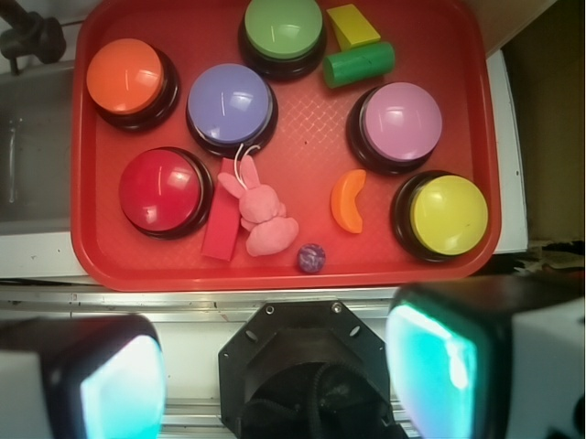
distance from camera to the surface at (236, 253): 29 cm
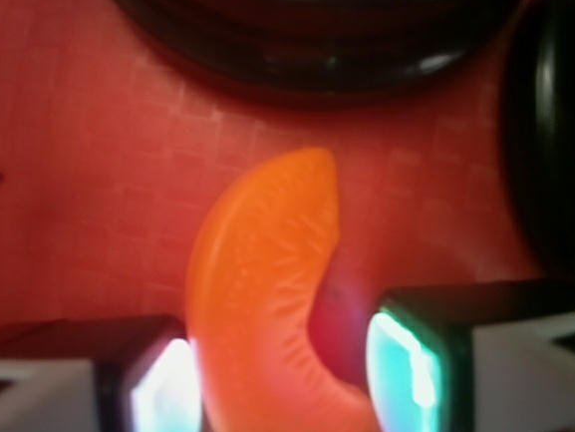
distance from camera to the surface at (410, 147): 6 cm
